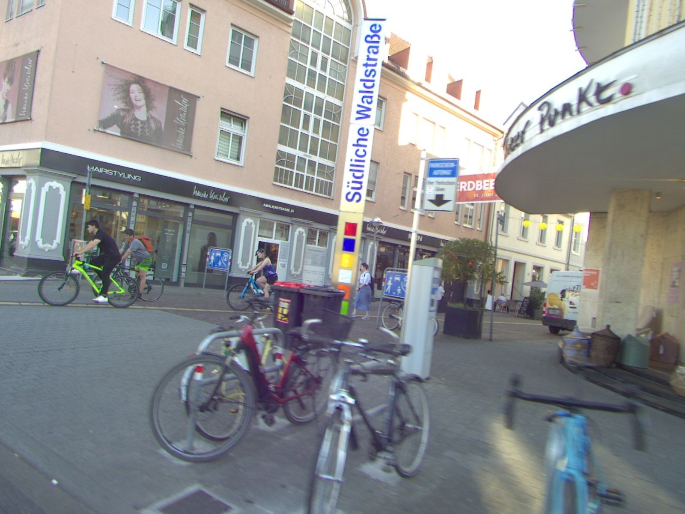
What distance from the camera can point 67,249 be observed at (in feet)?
45.1

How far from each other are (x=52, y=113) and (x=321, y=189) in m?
11.0

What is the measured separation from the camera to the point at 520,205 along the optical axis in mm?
11207

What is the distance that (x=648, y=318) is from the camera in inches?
360

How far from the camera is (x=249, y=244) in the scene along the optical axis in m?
17.1

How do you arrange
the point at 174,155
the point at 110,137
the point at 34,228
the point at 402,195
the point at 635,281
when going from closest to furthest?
the point at 635,281 → the point at 34,228 → the point at 110,137 → the point at 174,155 → the point at 402,195

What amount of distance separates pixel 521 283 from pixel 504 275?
232cm

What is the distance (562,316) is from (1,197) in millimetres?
20517

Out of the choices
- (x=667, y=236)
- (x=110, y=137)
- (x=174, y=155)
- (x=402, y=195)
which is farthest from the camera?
(x=402, y=195)

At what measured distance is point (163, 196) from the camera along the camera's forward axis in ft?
49.5

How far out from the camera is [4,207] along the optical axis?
14596 millimetres

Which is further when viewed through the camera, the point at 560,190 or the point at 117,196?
the point at 117,196

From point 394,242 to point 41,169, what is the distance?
1490 centimetres

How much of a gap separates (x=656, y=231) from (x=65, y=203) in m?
16.4

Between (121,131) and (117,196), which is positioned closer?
(121,131)

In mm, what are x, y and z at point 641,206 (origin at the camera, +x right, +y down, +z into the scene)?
(5720, -924, 7973)

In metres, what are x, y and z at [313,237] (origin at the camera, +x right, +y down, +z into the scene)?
(-1.47, -0.91, 21.26)

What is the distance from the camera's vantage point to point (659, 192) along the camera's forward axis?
8.00m

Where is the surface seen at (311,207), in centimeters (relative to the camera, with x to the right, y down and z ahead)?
(-137, -211, 1873)

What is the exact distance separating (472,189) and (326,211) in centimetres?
654

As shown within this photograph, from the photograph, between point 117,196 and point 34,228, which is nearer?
point 34,228

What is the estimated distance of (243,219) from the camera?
55.7 feet

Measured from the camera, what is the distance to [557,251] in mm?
32763
